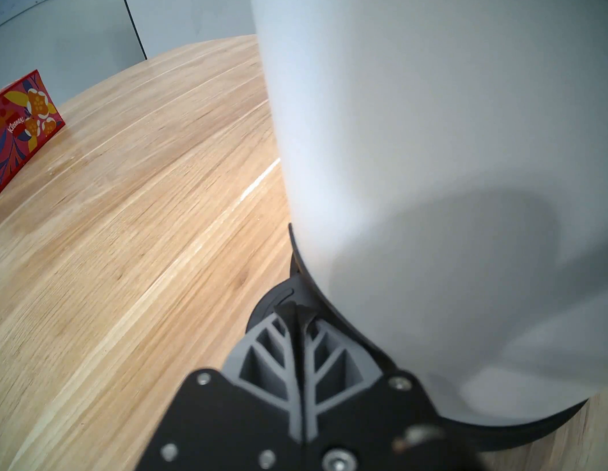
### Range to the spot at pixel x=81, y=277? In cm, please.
Roughly 17.7 cm

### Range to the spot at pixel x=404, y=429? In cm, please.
Roughly 5.4 cm

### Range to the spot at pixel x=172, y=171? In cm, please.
Roughly 25.8 cm

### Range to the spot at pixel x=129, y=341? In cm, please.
Roughly 14.0 cm

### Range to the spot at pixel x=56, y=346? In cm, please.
Roughly 14.0 cm

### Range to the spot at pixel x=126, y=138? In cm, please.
Roughly 33.4 cm

